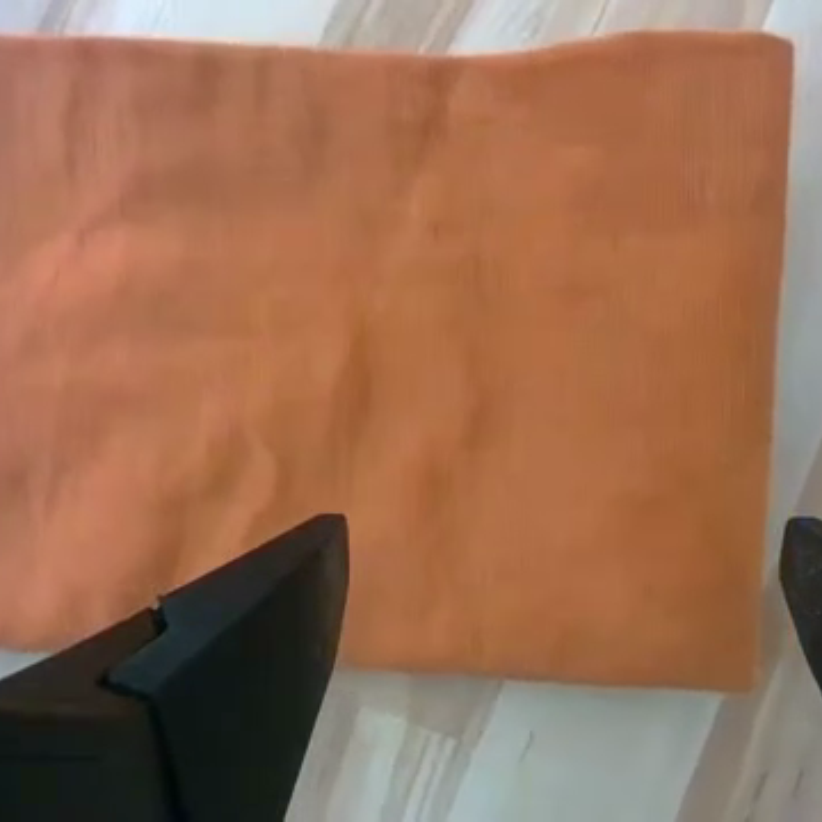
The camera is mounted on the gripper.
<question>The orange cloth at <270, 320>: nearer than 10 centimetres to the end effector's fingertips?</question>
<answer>yes</answer>
